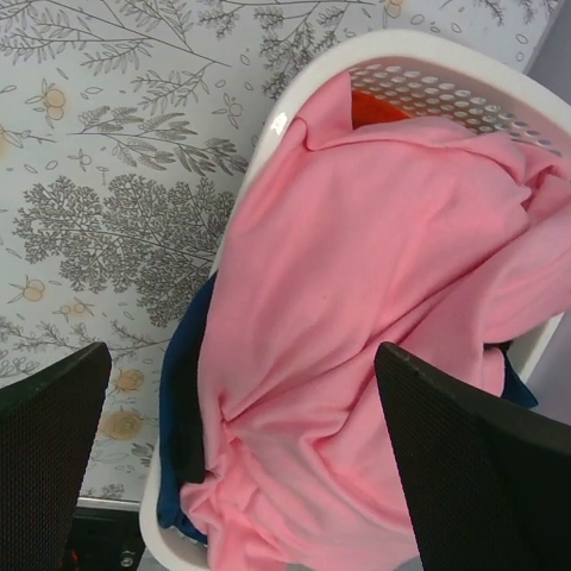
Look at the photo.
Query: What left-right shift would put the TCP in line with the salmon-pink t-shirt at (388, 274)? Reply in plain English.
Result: Maybe 6.7cm to the right.
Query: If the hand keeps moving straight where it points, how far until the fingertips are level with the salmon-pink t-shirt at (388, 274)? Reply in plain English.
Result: 6.3cm.
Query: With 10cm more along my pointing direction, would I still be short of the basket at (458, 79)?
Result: yes
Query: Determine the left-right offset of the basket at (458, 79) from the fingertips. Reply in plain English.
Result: Roughly 11.1cm to the right.
